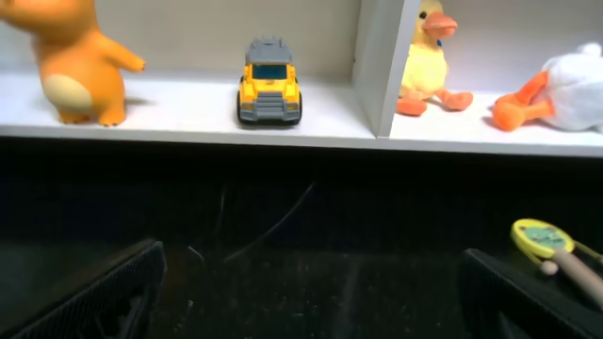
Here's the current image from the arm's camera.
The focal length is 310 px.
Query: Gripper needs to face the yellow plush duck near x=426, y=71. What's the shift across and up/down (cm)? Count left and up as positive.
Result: -12.9, 2.1
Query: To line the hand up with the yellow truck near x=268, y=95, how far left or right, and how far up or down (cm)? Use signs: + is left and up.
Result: 3.7, 1.1
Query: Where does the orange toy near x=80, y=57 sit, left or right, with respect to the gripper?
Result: left
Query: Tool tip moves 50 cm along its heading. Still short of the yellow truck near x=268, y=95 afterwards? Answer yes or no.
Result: no
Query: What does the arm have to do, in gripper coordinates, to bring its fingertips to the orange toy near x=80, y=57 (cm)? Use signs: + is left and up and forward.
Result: 20.6, 4.3, 20.5
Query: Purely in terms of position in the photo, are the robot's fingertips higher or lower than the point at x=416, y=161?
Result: lower
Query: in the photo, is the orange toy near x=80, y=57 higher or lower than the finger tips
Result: higher
